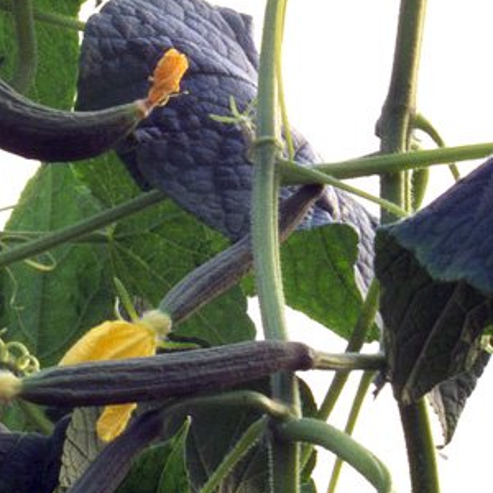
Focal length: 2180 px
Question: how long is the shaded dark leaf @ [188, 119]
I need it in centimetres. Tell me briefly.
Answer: close to 20.9 cm

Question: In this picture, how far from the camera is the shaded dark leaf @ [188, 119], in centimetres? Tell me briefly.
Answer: Around 118.1 cm.

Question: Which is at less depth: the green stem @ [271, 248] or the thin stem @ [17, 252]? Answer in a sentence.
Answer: The green stem is nearer.

